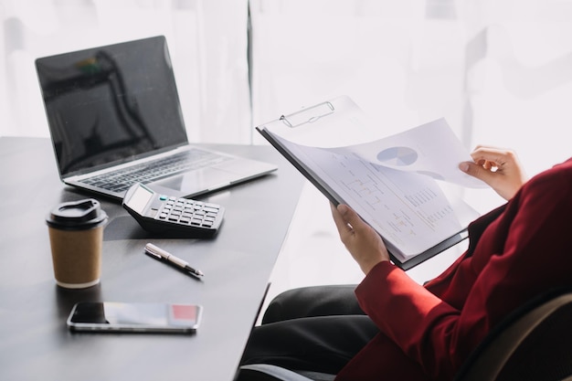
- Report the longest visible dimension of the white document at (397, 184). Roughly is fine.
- 0.3 m
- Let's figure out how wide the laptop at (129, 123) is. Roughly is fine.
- 0.3 m
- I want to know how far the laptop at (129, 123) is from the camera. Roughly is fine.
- 1.8 m
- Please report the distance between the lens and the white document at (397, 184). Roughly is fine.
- 1.5 m
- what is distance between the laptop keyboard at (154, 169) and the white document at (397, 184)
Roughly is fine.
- 0.4 m
